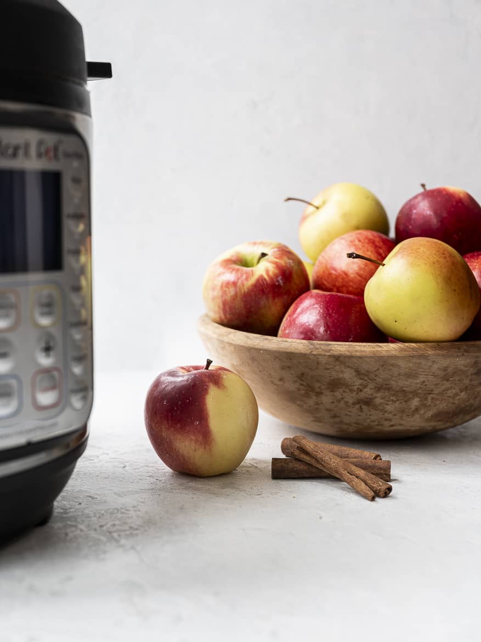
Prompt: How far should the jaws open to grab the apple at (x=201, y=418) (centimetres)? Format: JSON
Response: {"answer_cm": 7}

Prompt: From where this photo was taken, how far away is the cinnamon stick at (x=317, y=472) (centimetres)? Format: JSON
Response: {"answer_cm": 71}

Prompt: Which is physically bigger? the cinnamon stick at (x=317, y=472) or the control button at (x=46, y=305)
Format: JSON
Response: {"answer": "cinnamon stick"}

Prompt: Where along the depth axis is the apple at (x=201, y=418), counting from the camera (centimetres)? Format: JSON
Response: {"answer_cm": 69}

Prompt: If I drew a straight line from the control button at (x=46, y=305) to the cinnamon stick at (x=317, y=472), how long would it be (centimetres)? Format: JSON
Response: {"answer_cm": 24}

